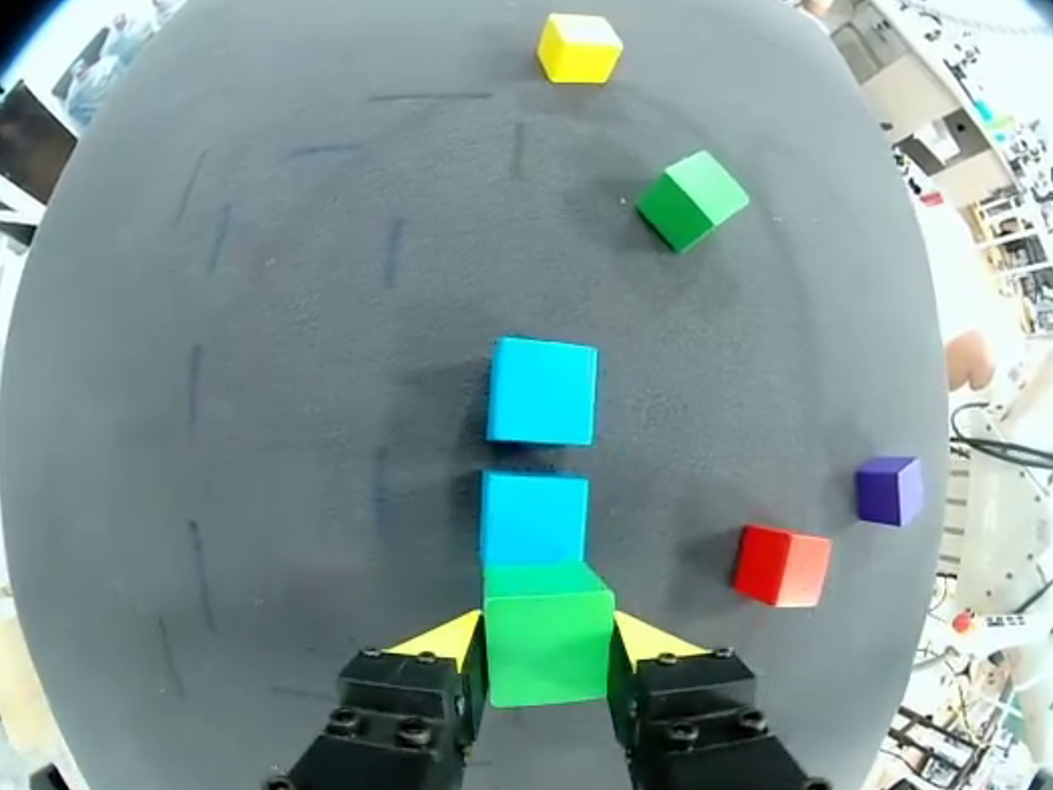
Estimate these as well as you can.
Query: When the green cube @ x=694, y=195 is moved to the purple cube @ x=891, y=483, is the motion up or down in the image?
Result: Down.
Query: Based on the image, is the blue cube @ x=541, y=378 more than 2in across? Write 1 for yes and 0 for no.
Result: 0
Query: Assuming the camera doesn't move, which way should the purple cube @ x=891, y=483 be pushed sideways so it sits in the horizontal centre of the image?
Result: Left.
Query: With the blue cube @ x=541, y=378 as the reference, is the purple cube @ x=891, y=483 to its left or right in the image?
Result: Right.
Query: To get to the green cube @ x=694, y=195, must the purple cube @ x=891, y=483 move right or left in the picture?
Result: Left.
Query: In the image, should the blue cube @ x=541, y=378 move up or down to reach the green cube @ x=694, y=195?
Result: Up.
